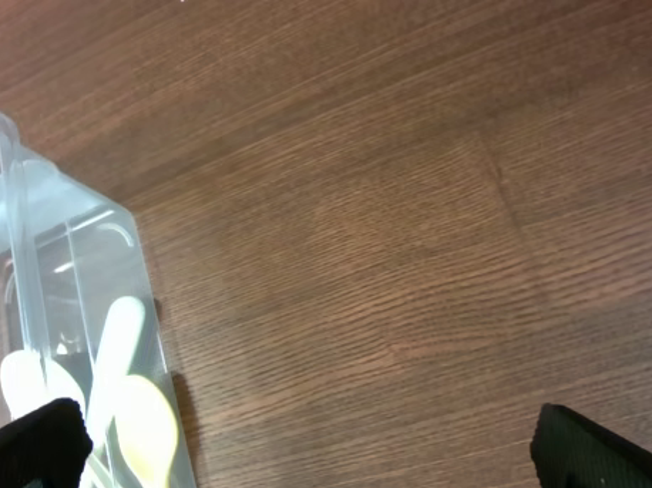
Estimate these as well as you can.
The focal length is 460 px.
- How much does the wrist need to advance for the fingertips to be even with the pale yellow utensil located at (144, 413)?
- About 11.8 centimetres, forward only.
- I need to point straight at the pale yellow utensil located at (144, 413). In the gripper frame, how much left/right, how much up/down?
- It's 9.0 centimetres to the left and 11.0 centimetres down in the gripper's frame.
